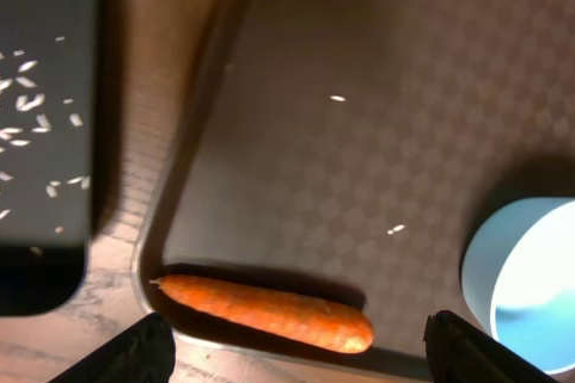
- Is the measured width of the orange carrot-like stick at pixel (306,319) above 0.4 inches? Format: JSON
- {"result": true}
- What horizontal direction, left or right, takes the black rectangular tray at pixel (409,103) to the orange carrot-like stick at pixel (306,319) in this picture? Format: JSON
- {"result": "left"}
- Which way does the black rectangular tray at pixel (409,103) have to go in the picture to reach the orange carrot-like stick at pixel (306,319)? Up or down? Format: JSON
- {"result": "down"}
